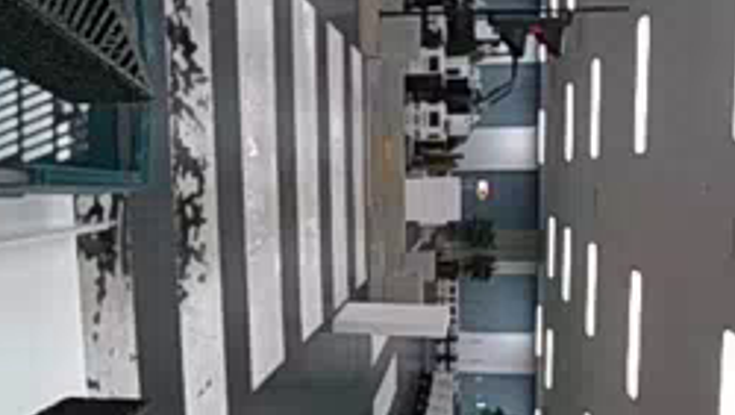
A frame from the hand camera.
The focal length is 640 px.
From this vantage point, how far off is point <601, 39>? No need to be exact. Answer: 810 centimetres
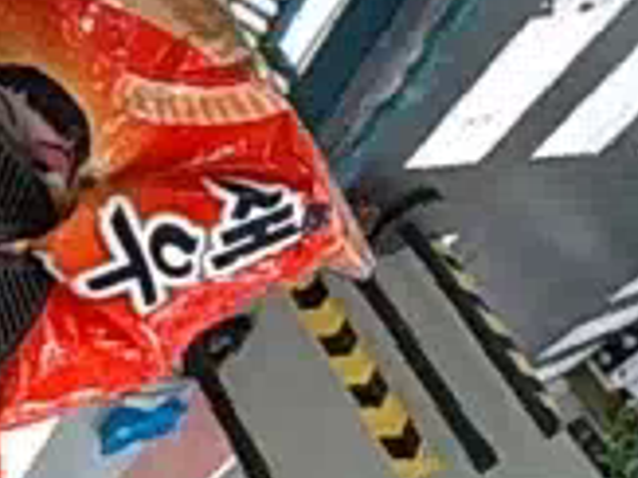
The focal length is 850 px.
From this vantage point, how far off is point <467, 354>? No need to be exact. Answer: 310 centimetres
